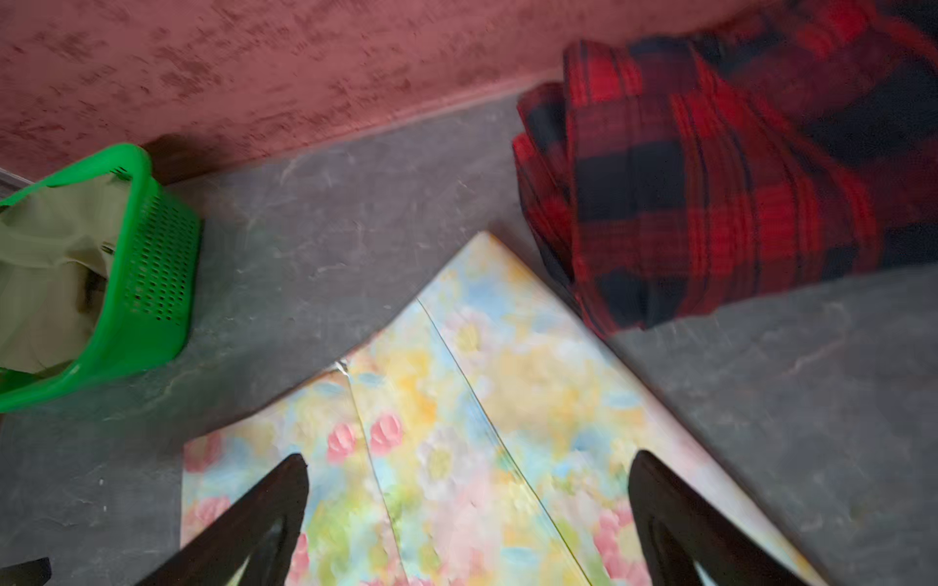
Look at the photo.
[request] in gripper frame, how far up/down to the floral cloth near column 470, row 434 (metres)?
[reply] 0.131 metres down
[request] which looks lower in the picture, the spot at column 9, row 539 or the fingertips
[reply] the spot at column 9, row 539
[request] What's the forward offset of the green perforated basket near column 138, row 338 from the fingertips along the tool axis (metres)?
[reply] 0.219 metres
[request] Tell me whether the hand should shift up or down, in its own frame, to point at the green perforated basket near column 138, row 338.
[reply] down
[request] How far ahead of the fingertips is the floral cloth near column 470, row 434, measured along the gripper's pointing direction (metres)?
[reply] 0.123 metres
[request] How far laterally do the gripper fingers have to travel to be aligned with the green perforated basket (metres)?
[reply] 0.329 metres left
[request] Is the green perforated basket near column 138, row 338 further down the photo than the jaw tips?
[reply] no
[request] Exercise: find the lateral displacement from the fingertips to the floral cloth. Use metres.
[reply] 0.008 metres right
